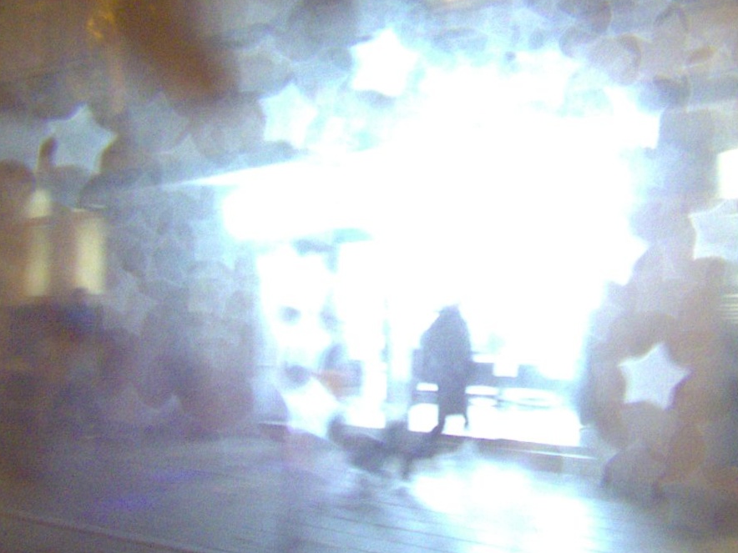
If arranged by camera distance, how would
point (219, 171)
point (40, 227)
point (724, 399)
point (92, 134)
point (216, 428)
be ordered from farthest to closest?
point (40, 227) → point (92, 134) → point (216, 428) → point (219, 171) → point (724, 399)

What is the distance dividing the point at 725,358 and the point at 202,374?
21.0 ft

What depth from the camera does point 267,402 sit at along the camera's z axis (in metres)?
10.3

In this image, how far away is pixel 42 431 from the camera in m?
10.3

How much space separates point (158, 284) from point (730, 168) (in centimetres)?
769

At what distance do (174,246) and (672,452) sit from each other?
6879mm

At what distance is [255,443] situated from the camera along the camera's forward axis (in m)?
9.86

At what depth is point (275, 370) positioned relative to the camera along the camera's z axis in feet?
34.3

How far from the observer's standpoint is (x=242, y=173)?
30.1ft

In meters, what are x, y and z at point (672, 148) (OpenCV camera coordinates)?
(2.63, -1.07, 7.31)

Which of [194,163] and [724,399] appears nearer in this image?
[724,399]

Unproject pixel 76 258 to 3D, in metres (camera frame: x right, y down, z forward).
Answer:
(-4.68, -0.28, 13.27)

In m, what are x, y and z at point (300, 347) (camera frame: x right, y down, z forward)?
(-0.90, 0.89, 10.76)

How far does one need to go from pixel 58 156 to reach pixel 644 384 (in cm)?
965

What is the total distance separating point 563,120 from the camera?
270 inches

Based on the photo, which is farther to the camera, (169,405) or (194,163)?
(169,405)

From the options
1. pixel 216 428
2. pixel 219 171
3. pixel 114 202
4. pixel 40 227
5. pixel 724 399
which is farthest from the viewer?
pixel 40 227

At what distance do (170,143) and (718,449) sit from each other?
25.9 feet

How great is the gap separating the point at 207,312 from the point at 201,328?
1.85 metres

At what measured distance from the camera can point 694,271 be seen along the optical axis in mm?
7175

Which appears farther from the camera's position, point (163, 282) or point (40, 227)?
point (40, 227)

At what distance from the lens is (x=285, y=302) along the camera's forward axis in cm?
1067

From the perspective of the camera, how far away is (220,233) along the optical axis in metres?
10.6
